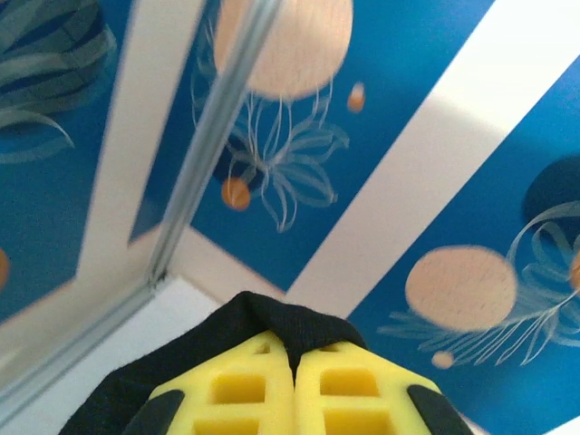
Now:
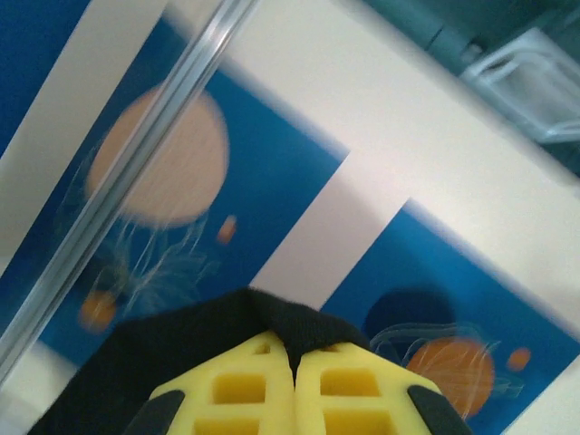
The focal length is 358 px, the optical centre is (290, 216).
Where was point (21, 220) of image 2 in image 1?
[161, 93]
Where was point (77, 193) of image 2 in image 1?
[205, 70]
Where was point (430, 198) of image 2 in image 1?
out of view
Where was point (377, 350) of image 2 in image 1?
[537, 231]
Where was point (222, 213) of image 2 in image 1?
[350, 80]
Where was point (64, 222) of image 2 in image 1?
[198, 103]
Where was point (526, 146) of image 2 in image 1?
out of view
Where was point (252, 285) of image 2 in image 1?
[385, 160]
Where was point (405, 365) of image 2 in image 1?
[576, 250]
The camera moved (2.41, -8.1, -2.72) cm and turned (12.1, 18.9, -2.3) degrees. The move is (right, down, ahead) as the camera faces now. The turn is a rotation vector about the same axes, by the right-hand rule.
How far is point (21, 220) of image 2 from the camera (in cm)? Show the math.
Match in image 1: (161, 93)
Lens distortion: small
With the camera's turn undone = (161, 93) rotated by (-12.1, -18.9, 2.3) degrees = (20, 150)
Disparity in y = 150 - 220 = -70 px
Pixels from centre = 150 - 216 = -66 px
Depth = (focal length × move down - pixels from centre × move ahead) / disparity = (358 × (-8.1) - (-66) × (-2.72)) / (-70) = (-2899.8 - 179.52) / (-70) = -3079.32 / (-70) = 44.0 cm
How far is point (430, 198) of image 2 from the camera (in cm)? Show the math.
Match in image 1: out of view, so can't triangulate
Depth by eye ≈ 57.5 cm
